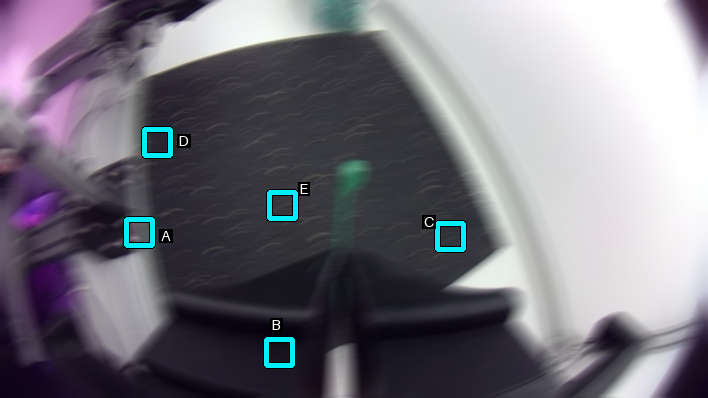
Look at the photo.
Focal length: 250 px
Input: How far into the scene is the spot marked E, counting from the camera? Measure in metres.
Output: 0.367 m
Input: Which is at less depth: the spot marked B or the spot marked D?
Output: The spot marked B
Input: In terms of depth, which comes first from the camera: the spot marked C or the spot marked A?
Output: The spot marked A
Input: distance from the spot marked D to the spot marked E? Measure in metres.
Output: 0.262 m
